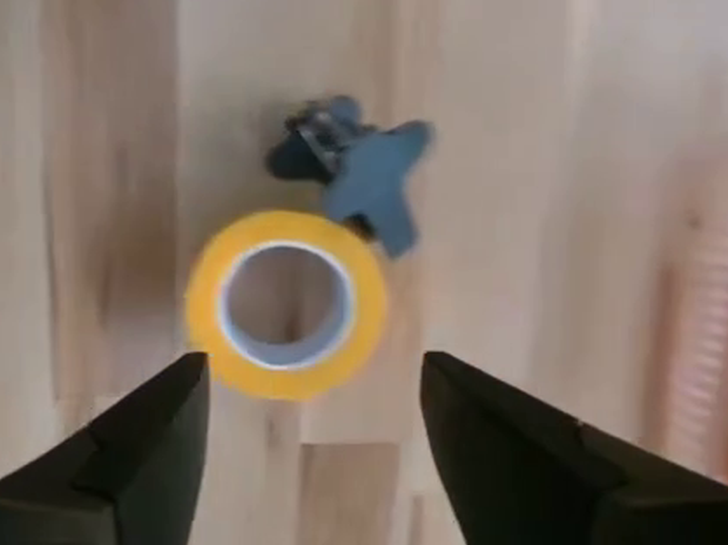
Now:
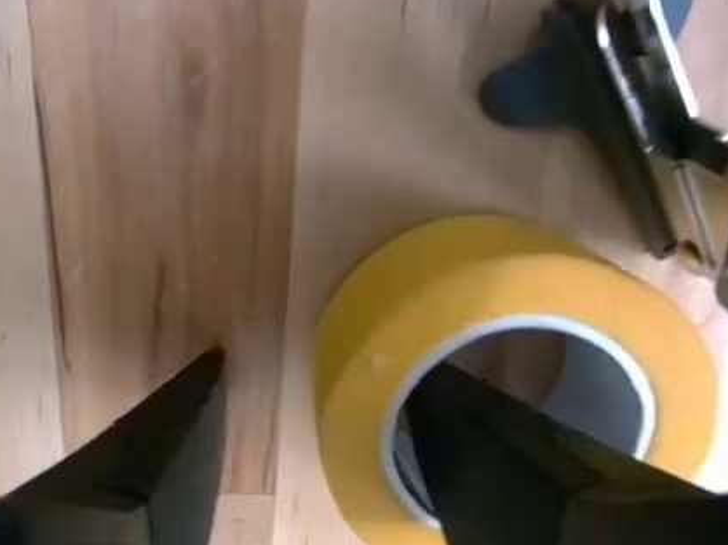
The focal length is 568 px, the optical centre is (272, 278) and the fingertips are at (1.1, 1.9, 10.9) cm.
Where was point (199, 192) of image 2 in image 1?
[127, 215]
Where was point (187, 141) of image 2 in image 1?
[120, 189]
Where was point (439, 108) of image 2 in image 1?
[249, 173]
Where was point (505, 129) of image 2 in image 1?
[283, 181]
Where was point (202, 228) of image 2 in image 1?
[130, 234]
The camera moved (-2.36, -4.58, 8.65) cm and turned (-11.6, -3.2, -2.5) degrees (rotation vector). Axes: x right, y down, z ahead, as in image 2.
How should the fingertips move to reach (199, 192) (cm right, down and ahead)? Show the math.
In image 1: (127, 215)
Lens distortion: small
With the camera's turn undone = (127, 215) rotated by (11.6, 3.2, 2.5) degrees = (160, 90)
Shift in y = 90 − 192 = -102 px
Pixels from centre = 90 − 278 = -188 px
Depth = (focal length × move down − pixels from centre × move ahead) / shift = (568 × (-4.58) − (-188) × 8.65) / (-102) = (-2601.44 − (-1626.2)) / (-102) = -975.24 / (-102) = 9.6 cm
Right of the camera = (x − centre x) × depth / focal length = (199 − 272) × 9.6 / 568 = -1.2 cm
Down from the camera = (y − centre y) × depth / focal length = (192 − 278) × 9.6 / 568 = -1.5 cm
From the fingertips = (right, down, depth) − fingertips = (-1.2, -1.5, 9.6) − (1.1, 1.9, 10.9) = (-2.3, -3.4, -1.3) cm
Is that point where the fingertips would close? no
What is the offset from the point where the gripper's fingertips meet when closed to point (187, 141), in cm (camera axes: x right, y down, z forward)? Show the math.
In image 1: (120, 189)
Lens distortion: small
With the camera's turn undone = (120, 189) rotated by (11.6, 3.2, 2.5) degrees = (153, 61)
Shift in y = 61 − 141 = -80 px
Pixels from centre = 61 − 278 = -217 px
Depth = (focal length × move down − pixels from centre × move ahead) / shift = (568 × (-4.58) − (-217) × 8.65) / (-80) = (-2601.44 − (-1877.05)) / (-80) = -724.39 / (-80) = 9.1 cm
Right of the camera = (x − centre x) × depth / focal length = (187 − 272) × 9.1 / 568 = -1.4 cm
Down from the camera = (y − centre y) × depth / focal length = (141 − 278) × 9.1 / 568 = -2.2 cm
From the fingertips = (right, down, depth) − fingertips = (-1.4, -2.2, 9.1) − (1.1, 1.9, 10.9) = (-2.5, -4.1, -1.8) cm
Is that point where the fingertips would close? no
